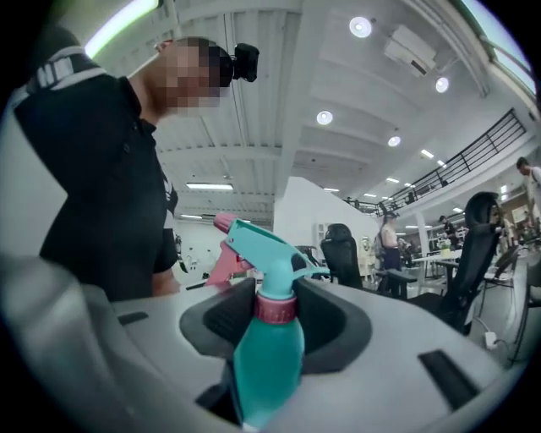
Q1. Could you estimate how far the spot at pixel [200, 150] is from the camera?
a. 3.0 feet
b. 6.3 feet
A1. b. 6.3 feet

